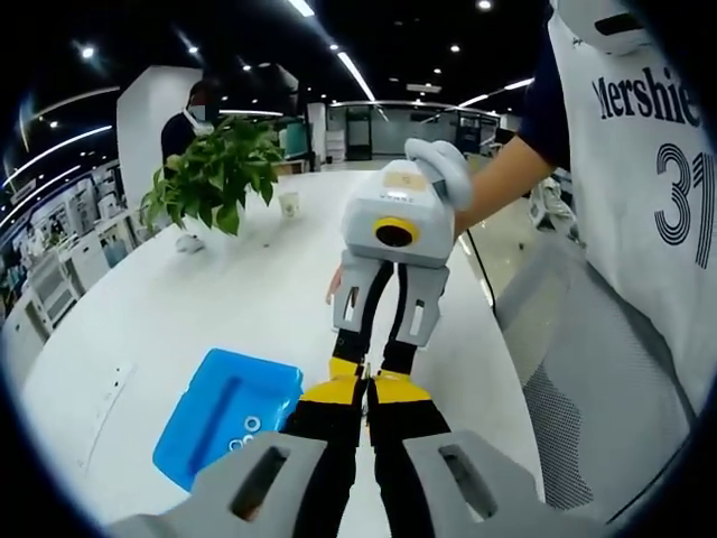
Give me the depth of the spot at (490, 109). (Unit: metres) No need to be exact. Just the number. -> 4.50
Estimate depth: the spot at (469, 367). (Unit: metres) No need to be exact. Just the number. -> 0.26
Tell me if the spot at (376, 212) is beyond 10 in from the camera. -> No.
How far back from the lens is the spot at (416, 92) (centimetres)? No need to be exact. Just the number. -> 465
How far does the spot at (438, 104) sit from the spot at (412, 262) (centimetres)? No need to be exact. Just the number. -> 659
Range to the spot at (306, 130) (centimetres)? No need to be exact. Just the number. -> 151
